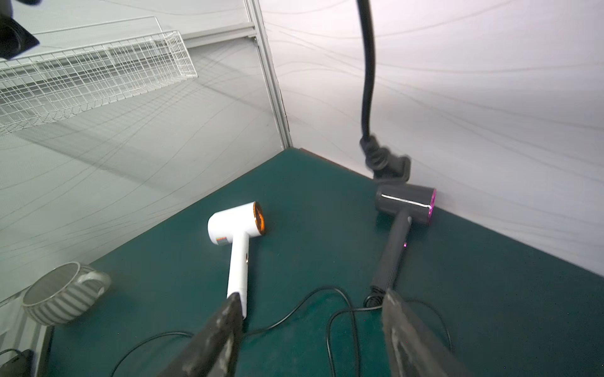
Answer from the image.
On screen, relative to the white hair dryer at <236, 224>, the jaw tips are lower.
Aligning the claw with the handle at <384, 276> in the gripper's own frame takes 12.6 cm right and 20.6 cm down.
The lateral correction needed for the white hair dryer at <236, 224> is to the left.
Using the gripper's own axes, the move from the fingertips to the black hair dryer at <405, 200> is 19.9 cm right, 14.2 cm down and 32.3 cm forward.
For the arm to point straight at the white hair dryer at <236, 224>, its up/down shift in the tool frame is 20.3 cm down.
